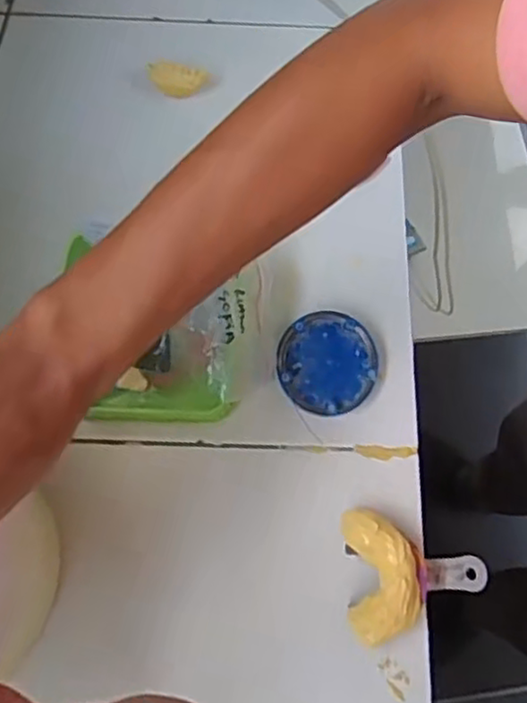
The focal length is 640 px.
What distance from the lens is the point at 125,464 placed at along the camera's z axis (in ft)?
1.71

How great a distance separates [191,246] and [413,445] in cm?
28.0

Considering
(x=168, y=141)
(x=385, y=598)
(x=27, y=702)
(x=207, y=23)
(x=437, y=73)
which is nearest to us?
(x=437, y=73)

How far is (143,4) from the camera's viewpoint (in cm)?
58.9

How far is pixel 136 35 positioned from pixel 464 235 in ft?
3.03

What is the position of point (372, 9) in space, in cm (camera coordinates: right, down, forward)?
(5.7, -17.8, 29.8)

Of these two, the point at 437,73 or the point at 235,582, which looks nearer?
the point at 437,73

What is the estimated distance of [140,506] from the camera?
20.22 inches

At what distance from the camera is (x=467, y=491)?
121.2 cm

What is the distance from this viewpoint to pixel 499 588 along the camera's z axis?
3.694 ft

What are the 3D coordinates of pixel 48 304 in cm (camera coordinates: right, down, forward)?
(-10.0, -2.7, 31.2)

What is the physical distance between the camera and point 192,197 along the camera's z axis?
0.998ft

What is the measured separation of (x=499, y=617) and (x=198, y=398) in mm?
809

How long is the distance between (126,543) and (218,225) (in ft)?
0.91

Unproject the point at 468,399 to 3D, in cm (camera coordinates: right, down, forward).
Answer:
(41.0, 7.4, 133.1)

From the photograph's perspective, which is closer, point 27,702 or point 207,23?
point 27,702

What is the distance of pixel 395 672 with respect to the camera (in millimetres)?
491

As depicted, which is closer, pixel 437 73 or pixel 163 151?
pixel 437 73

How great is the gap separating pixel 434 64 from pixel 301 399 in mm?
301

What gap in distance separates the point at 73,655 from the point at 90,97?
18.32 inches

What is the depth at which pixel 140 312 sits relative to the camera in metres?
0.31

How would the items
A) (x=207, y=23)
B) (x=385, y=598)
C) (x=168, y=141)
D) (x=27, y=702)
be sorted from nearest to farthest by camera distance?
1. (x=27, y=702)
2. (x=385, y=598)
3. (x=207, y=23)
4. (x=168, y=141)

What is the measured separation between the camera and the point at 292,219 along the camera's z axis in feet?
1.04
